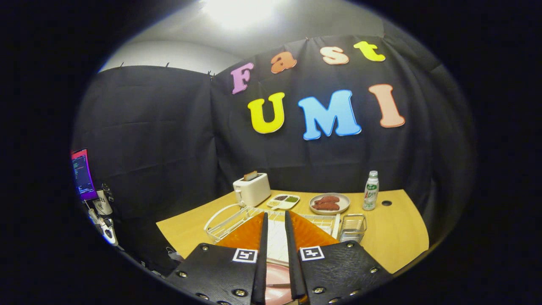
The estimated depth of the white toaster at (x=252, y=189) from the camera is 706 mm.
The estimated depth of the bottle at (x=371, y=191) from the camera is 442 mm.
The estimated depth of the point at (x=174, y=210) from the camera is 847 mm.
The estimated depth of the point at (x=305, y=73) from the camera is 791 mm.
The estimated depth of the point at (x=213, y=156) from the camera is 1223 mm.
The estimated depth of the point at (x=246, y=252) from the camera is 63 mm.
